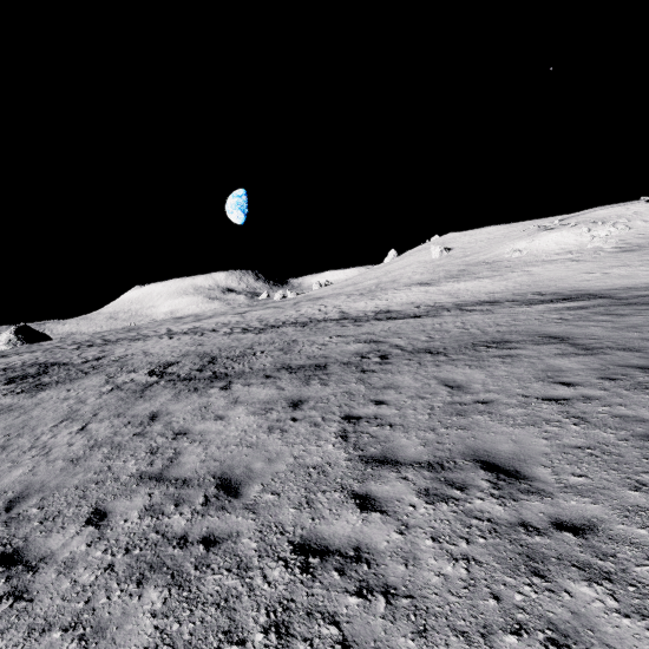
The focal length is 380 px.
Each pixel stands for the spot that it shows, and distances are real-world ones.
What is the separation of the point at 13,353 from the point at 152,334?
88.7 ft

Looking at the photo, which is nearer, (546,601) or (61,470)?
(546,601)

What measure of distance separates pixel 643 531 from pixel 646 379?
5.42 m

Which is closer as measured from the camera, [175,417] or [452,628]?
[452,628]

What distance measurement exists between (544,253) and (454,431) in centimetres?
4429

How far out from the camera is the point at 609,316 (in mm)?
14672

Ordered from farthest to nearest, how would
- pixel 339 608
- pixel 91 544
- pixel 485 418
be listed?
pixel 485 418
pixel 91 544
pixel 339 608

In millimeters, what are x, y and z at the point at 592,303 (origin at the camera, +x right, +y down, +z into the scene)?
(13380, -966, 18540)

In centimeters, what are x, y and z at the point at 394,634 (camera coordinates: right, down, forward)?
(58, 254, 294)

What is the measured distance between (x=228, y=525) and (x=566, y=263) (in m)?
41.5

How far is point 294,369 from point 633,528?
11332mm

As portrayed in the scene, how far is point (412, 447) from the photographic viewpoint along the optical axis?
20.4ft

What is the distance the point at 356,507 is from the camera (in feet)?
15.7

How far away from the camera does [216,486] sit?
598 centimetres

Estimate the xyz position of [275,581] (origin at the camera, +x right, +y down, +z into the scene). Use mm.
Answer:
(-499, 2640, 3740)

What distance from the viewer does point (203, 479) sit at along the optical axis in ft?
20.7

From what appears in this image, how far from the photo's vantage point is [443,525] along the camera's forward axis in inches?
164

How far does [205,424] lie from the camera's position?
368 inches

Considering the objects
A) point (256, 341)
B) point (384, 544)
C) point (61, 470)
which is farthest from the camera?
point (256, 341)

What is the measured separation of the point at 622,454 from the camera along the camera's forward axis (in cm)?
498

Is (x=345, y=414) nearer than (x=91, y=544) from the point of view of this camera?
No

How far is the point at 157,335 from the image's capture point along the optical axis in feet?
156

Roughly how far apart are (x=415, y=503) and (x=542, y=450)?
2262 mm
